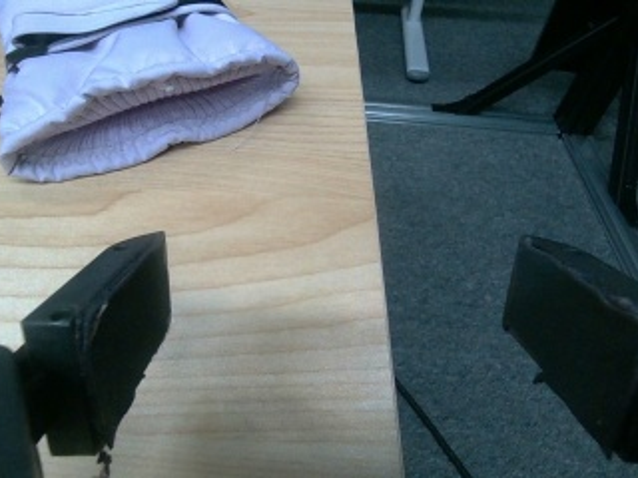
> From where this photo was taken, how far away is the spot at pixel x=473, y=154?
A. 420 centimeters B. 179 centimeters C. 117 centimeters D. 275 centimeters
C
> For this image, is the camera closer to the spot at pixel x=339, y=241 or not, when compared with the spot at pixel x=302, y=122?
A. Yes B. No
A
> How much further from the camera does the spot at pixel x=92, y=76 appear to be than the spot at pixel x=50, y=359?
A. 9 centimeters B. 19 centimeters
A
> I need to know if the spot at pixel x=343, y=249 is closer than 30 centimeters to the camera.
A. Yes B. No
A
